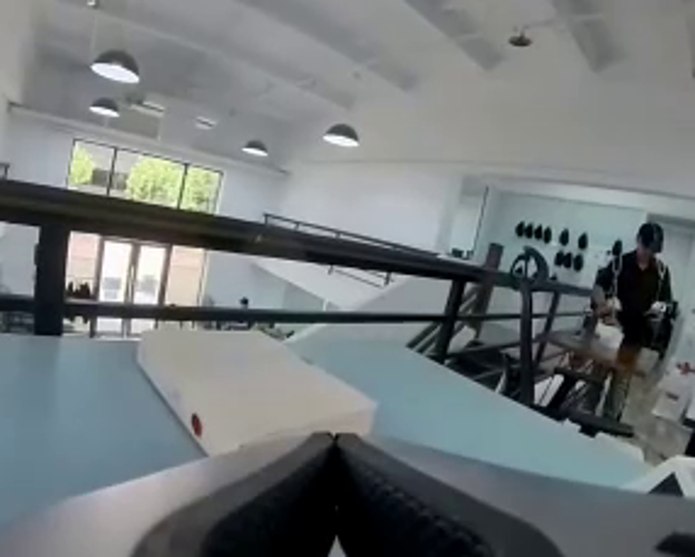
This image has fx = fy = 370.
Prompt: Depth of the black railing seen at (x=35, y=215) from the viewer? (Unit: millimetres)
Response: 533 mm

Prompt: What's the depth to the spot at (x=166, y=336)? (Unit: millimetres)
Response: 566 mm

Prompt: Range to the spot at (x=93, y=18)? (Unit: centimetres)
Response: 371.4 cm

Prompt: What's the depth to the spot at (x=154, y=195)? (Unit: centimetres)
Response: 570.1 cm

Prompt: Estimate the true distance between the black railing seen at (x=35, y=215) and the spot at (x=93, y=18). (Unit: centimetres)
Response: 554.0 cm

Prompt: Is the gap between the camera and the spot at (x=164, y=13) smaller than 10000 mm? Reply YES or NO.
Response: YES

